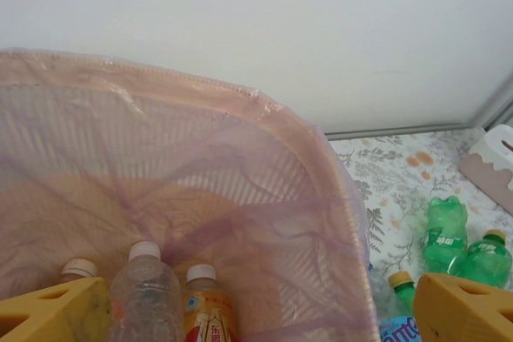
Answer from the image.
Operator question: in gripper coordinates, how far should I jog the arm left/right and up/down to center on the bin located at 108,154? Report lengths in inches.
4.5 to the left, then 1.2 down

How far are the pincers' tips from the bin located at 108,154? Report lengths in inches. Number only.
8.0

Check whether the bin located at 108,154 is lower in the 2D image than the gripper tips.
no

